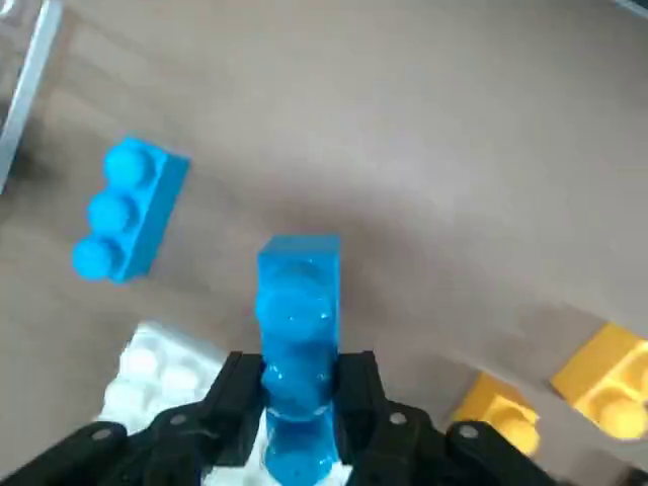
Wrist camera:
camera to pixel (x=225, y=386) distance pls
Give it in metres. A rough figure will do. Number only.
0.12
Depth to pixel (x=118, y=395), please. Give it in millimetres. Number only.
277
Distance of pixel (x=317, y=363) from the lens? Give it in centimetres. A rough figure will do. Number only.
12
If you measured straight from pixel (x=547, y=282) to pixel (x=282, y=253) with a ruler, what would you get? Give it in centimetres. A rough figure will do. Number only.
23
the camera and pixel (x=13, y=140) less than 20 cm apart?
no
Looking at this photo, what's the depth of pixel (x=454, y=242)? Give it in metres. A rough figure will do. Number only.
0.28
